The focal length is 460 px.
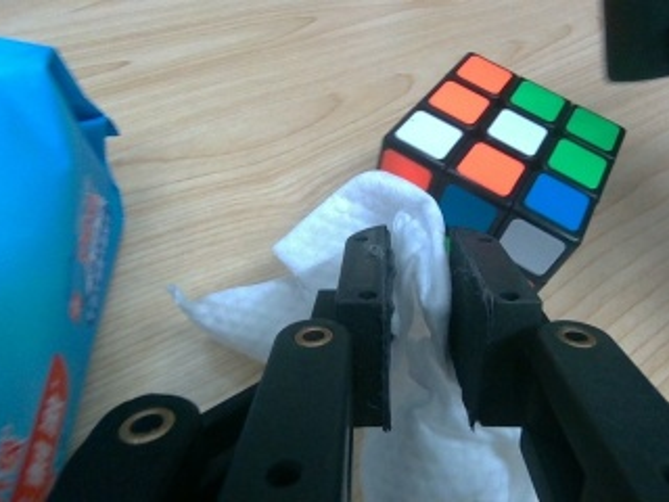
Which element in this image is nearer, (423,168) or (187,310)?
(423,168)

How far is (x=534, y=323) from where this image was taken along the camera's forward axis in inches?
2.74

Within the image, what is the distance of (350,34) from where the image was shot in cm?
24.1

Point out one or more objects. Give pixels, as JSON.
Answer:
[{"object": "white wipe", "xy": [352, 224]}]

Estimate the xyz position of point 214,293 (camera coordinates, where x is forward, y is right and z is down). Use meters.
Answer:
(0.136, -0.035, 0.012)

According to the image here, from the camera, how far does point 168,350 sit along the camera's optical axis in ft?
0.46

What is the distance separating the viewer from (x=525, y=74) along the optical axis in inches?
9.41

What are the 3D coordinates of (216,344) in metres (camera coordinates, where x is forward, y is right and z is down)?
(0.141, -0.035, 0.028)

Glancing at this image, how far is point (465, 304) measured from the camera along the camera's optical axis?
0.08 metres

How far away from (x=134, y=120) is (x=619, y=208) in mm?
209

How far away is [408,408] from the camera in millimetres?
91

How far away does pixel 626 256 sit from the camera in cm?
17.5

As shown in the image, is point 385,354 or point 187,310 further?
point 187,310

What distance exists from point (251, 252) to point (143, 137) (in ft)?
0.23

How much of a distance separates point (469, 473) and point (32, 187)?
0.350ft

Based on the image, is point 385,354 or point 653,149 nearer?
point 385,354

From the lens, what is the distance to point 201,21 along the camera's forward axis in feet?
0.77

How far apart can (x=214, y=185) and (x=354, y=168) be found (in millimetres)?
55
